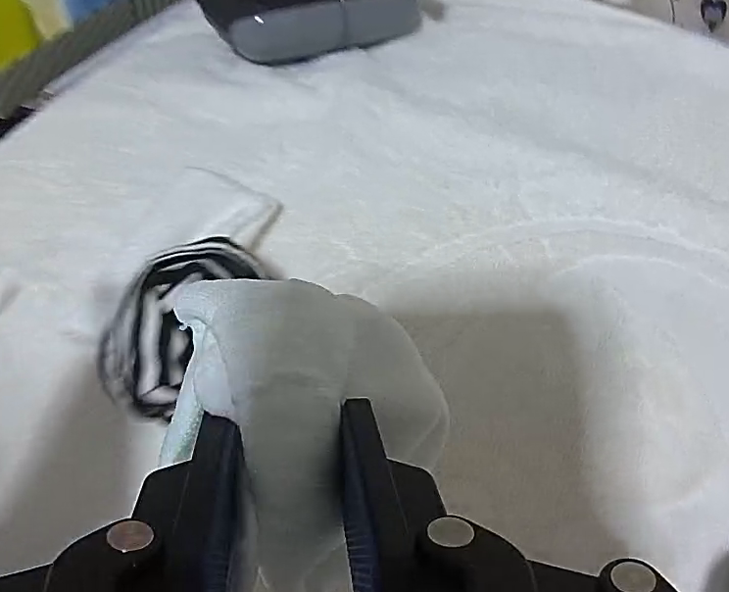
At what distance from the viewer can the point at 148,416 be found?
201 mm

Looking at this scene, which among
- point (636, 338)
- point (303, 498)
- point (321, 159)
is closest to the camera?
point (303, 498)

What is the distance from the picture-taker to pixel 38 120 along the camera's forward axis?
1.130 feet

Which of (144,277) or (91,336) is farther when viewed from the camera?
(91,336)

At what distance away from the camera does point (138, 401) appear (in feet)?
0.634

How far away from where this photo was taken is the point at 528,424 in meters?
0.200

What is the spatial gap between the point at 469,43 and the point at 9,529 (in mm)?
370

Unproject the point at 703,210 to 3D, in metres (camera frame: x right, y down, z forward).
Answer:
(0.168, -0.039, 0.262)

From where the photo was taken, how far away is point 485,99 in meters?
0.324

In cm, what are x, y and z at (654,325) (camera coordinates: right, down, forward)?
(11.6, 1.3, 22.2)

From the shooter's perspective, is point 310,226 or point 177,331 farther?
point 310,226

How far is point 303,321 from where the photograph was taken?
0.119m

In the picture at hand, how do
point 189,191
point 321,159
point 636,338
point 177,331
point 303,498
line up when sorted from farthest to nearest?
point 321,159, point 189,191, point 636,338, point 177,331, point 303,498

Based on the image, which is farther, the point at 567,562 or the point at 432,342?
the point at 432,342

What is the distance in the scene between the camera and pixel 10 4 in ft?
1.284

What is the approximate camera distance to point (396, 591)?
74mm

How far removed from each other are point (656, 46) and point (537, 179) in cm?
19.1

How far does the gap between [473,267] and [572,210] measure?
6.1cm

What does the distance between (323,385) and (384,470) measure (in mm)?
23

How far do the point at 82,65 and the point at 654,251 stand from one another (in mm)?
420

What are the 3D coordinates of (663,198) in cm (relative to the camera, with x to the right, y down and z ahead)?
(14.8, -4.5, 26.7)

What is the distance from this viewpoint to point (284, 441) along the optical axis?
10.7 centimetres

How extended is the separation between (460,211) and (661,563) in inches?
6.66
